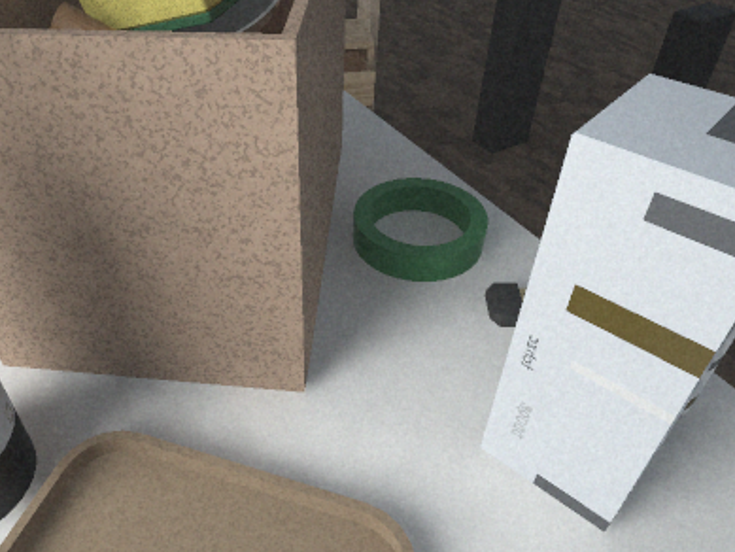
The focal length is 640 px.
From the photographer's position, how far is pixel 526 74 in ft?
7.099

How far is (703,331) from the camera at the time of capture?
250 mm

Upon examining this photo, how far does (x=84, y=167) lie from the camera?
293mm

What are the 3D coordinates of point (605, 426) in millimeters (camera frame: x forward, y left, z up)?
(304, -106, -68)

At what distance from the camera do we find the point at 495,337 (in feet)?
1.447

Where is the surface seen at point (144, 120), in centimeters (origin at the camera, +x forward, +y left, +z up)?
(27.5, 9.9, 6.9)

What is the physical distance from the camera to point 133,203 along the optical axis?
306 millimetres

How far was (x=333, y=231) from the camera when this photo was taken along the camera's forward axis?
1.704ft

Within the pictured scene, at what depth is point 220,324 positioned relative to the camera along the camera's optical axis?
36.0cm

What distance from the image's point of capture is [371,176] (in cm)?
58.1

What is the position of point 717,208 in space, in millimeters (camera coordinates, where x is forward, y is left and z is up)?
(225, -112, 22)

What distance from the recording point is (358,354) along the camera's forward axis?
0.423m
